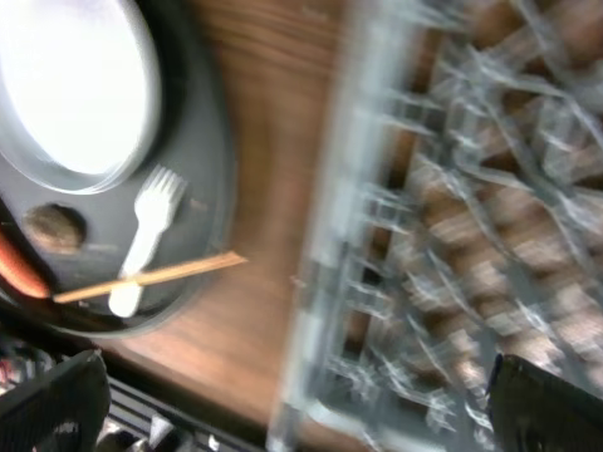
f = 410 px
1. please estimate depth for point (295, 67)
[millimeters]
287
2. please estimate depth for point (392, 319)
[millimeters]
298
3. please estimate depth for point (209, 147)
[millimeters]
320
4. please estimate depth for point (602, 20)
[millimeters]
216
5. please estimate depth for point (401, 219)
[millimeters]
278
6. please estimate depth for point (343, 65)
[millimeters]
276
